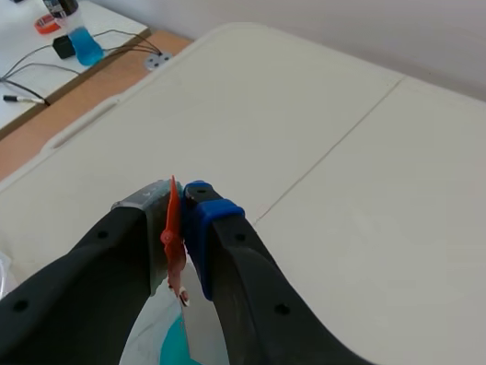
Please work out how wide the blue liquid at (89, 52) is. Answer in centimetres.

6.0 cm, roughly.

